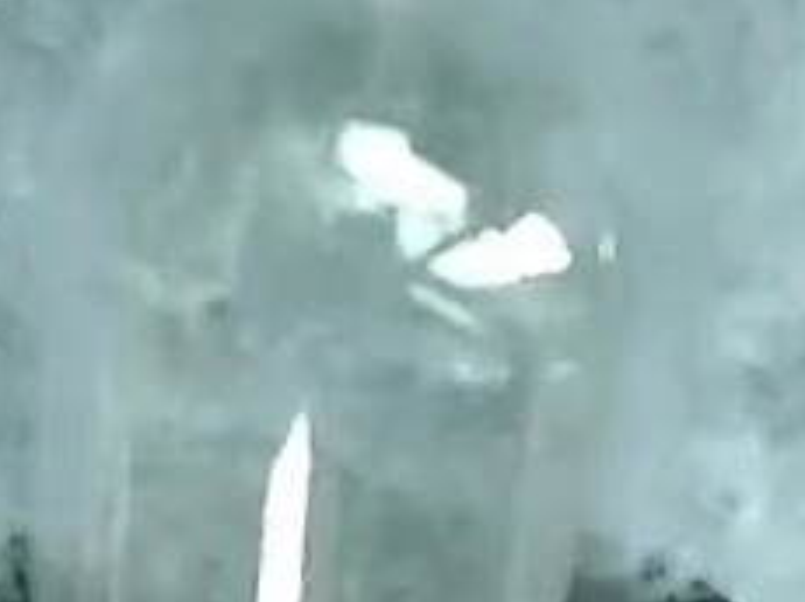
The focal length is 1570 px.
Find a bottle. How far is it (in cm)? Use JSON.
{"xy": [334, 285], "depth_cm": 11.3}
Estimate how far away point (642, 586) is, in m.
0.126
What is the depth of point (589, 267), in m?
0.114
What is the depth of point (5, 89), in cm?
11.6
